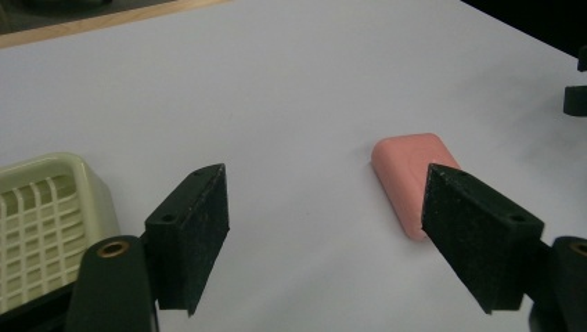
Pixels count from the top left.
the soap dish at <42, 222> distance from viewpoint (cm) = 17.7
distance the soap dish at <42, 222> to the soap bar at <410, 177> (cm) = 23.2
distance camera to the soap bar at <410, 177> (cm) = 20.4
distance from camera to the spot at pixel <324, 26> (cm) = 37.3
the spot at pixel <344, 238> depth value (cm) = 20.3
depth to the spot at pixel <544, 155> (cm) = 26.6
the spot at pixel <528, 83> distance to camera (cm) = 33.3
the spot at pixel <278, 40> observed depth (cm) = 34.6
